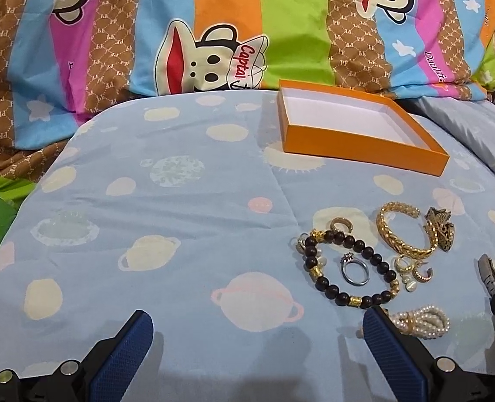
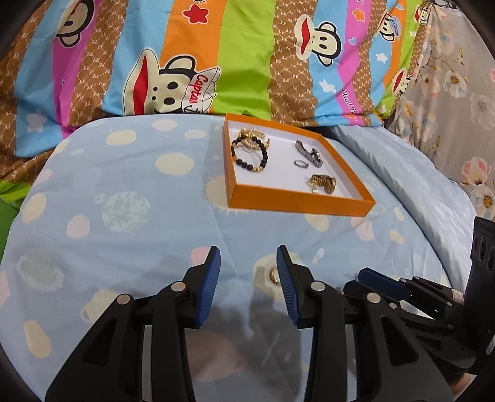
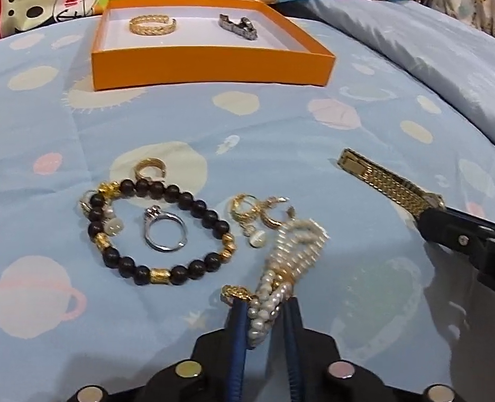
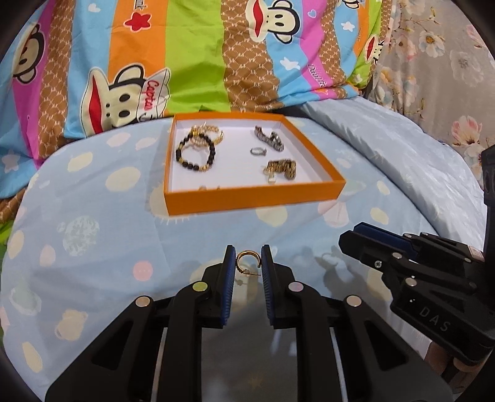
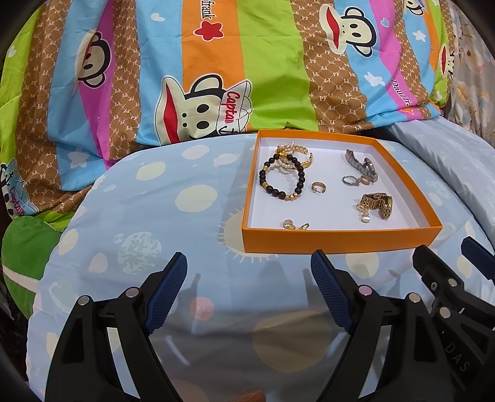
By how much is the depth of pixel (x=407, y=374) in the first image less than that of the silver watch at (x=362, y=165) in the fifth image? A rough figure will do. 0.17 meters
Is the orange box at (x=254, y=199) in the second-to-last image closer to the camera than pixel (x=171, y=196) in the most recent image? Yes
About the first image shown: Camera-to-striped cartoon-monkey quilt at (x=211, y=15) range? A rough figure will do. 0.42 meters
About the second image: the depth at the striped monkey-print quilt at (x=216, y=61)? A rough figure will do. 0.34 meters
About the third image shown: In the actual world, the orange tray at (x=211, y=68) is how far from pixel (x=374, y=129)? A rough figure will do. 0.14 meters
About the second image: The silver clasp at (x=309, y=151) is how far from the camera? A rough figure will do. 0.36 meters
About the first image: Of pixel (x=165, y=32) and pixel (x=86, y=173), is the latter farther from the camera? No
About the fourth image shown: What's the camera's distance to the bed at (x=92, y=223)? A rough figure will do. 0.15 meters
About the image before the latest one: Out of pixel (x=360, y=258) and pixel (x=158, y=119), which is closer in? Pixel (x=360, y=258)
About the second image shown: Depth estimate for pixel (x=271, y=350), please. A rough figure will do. 0.11 meters
